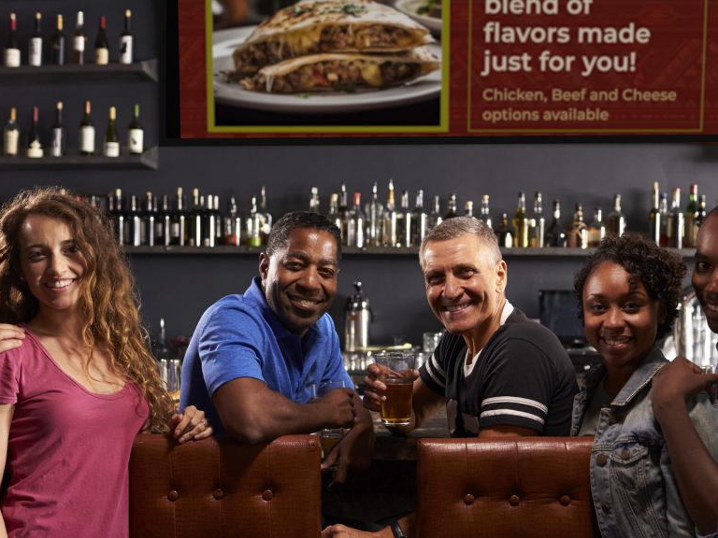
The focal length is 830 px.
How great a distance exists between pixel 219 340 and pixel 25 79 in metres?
3.66

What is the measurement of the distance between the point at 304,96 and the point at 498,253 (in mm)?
2957

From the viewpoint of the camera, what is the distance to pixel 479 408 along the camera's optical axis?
6.57ft

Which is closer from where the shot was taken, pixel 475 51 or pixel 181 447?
pixel 181 447

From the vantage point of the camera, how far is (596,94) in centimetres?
475

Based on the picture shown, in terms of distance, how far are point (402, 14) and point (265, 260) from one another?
294 cm

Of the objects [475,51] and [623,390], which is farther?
[475,51]

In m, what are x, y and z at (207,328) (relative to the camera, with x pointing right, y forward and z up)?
(-0.38, 2.08, -0.15)

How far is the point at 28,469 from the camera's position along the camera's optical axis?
165cm

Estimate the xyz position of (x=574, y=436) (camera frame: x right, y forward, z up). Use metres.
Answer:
(0.47, 1.81, -0.37)

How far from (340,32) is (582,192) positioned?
1697 millimetres

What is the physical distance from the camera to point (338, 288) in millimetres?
4911

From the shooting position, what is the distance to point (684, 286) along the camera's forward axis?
4556 millimetres

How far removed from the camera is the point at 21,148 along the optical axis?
5.07m

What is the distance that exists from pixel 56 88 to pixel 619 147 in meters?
3.40

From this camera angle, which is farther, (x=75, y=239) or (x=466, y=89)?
(x=466, y=89)

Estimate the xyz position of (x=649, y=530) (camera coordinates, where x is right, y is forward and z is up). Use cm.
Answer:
(56, 160, -51)

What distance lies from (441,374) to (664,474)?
0.85 m

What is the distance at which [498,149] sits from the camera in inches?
193

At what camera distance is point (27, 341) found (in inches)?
67.5

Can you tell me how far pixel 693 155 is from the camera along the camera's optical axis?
4.79m
